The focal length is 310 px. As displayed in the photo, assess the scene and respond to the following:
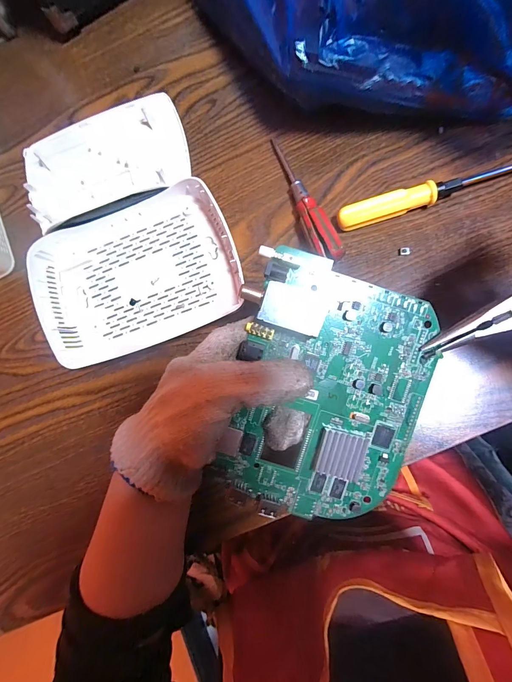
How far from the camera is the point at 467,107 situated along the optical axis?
26.1 cm

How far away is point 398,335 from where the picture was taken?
0.639 ft

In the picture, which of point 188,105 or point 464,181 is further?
point 188,105

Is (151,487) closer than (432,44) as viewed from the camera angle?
Yes

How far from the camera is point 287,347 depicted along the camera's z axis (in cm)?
19.5

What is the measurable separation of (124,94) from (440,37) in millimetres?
296

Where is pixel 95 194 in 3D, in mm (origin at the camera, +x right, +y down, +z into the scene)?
(-161, -146, 309)

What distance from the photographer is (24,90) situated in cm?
34.6

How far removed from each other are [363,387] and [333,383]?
0.019 metres

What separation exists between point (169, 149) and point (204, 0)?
152 mm

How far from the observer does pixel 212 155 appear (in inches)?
12.18

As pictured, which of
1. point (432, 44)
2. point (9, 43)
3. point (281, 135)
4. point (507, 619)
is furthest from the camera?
point (9, 43)

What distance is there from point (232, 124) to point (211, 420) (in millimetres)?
297

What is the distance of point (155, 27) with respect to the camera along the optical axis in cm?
33.1

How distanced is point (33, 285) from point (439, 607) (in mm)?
364

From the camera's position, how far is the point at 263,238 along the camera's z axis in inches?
11.50

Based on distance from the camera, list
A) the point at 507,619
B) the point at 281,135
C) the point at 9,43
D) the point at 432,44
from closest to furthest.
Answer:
1. the point at 507,619
2. the point at 432,44
3. the point at 281,135
4. the point at 9,43

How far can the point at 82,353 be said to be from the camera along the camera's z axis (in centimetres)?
28.2

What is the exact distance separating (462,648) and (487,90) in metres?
0.379

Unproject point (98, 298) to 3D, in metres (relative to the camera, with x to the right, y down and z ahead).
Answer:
(-0.151, -0.041, 0.297)

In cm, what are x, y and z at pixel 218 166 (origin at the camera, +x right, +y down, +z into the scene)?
(-3.8, -17.3, 30.6)

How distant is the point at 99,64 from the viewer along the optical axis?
13.23 inches
